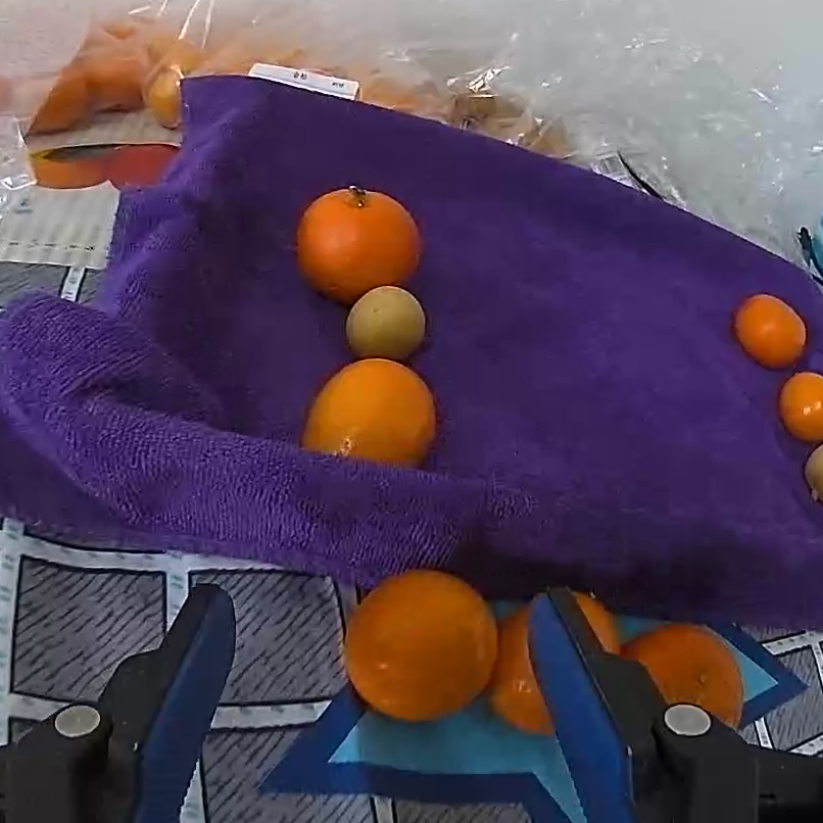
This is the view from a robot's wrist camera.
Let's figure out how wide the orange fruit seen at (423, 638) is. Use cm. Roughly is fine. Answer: about 3 cm
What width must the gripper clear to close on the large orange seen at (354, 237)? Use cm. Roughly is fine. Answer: about 4 cm
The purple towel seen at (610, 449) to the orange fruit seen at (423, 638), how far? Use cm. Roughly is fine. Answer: about 11 cm
